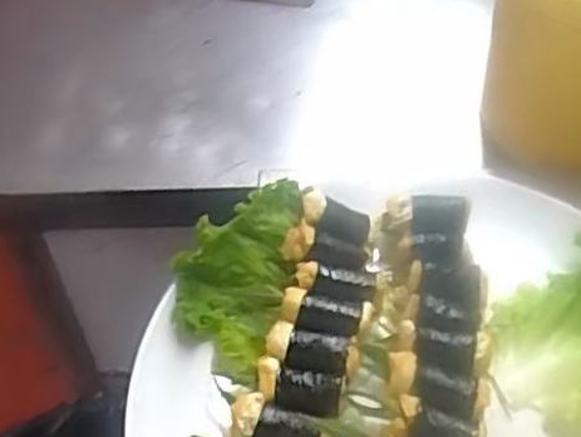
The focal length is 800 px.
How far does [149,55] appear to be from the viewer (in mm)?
748

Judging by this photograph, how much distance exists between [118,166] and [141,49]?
0.486 ft

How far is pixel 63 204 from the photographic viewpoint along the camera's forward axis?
673 mm

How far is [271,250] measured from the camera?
54.0 centimetres

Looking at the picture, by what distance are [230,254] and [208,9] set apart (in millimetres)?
364

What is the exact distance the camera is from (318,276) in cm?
51.6

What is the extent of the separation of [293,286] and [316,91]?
0.888 ft

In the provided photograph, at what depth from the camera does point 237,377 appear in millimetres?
487

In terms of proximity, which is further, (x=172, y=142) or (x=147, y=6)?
(x=147, y=6)

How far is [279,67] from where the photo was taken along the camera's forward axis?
0.738 m

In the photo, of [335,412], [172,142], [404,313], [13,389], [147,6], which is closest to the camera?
[335,412]

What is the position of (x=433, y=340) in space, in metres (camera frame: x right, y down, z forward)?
(0.086, 0.073, 0.492)

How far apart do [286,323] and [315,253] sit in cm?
5.0

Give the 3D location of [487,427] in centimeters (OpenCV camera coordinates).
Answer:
(11.5, 12.1, 47.9)

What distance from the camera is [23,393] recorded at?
141.4 cm

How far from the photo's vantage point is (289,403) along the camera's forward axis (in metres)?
0.473

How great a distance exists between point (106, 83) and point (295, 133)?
0.187m

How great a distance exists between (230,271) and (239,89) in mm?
259

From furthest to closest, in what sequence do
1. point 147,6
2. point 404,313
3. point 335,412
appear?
1. point 147,6
2. point 404,313
3. point 335,412

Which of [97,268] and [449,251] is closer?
[449,251]

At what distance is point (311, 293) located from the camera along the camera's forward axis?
0.509 meters

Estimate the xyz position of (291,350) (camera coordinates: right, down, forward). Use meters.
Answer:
(0.001, 0.079, 0.491)

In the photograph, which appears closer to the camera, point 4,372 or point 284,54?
point 284,54
